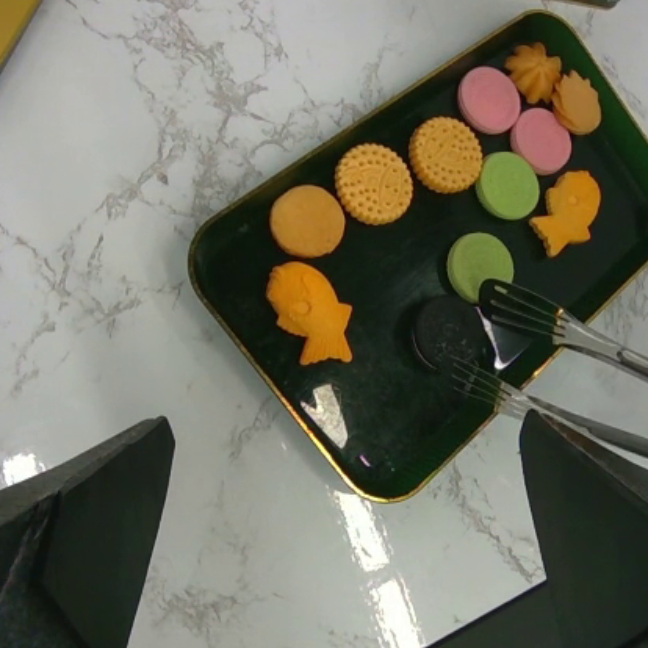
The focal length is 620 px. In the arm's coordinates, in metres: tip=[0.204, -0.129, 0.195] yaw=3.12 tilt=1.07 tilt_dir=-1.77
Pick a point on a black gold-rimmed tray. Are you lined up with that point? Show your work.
Black gold-rimmed tray: at (373, 448)
Spot straight below the gripper: (236, 443)
Error right in the picture: about 0.077 m
Error up in the picture: about -0.002 m
Picture right, in the arm's axes = (cos(yaw), sin(yaw)) = (cos(3.12), sin(3.12)) = (-1.000, 0.022)
Picture up, in the arm's axes = (-sin(yaw), cos(yaw)) = (-0.022, -1.000)
Move = error right * picture right + error up * picture up = 0.077 * (-1.000, 0.022) + (-0.002) * (-0.022, -1.000) = (-0.077, 0.004) m
New position = tip + move = (0.204, -0.129) + (-0.077, 0.004) = (0.127, -0.125) m
Length of the move = sqrt((-0.077)^2 + 0.004^2) = 0.077 m
Lined up (within 0.02 m)? 0.077 >= 0.02, so no
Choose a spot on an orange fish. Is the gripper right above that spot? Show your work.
Orange fish: at (312, 309)
Spot straight below the gripper: (236, 443)
Error right in the picture: about 0.035 m
Error up in the picture: about 0.071 m
Picture right, in the arm's axes = (cos(yaw), sin(yaw)) = (cos(3.12), sin(3.12)) = (-1.000, 0.022)
Picture up, in the arm's axes = (-sin(yaw), cos(yaw)) = (-0.022, -1.000)
Move = error right * picture right + error up * picture up = 0.035 * (-1.000, 0.022) + 0.071 * (-0.022, -1.000) = (-0.037, -0.070) m
New position = tip + move = (0.204, -0.129) + (-0.037, -0.070) = (0.167, -0.199) m
Length of the move = sqrt((-0.037)^2 + (-0.070)^2) = 0.079 m
Lined up (within 0.02 m)? 0.079 >= 0.02, so no
